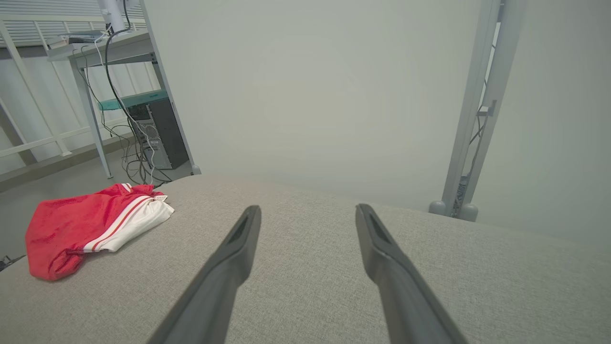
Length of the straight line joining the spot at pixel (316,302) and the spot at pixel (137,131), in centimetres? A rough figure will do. Around 190 cm.
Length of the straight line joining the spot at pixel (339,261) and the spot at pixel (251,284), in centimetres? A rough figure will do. Around 11 cm.
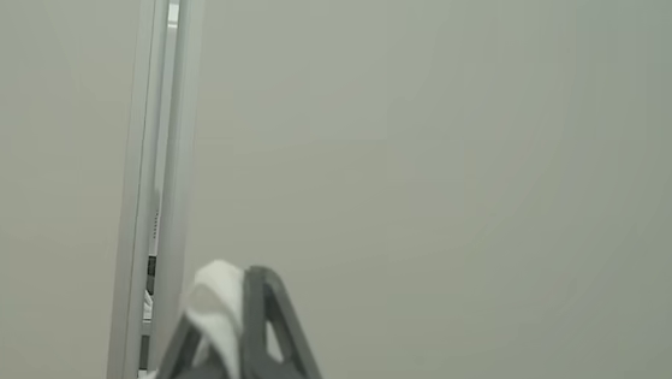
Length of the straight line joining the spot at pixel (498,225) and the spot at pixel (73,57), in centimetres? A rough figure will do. Around 56 cm.
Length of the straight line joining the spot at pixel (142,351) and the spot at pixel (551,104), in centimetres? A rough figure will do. Around 59 cm.
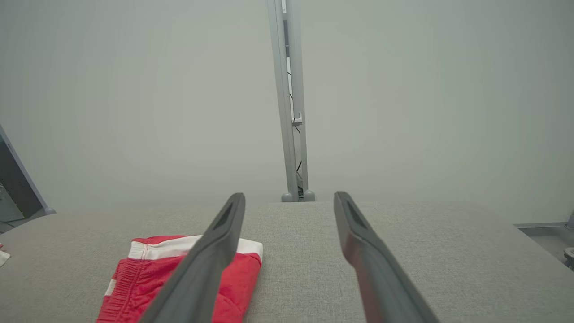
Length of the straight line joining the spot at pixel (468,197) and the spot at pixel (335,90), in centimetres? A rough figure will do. Around 58 cm.
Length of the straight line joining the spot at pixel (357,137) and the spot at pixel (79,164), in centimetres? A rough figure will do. Around 97 cm.
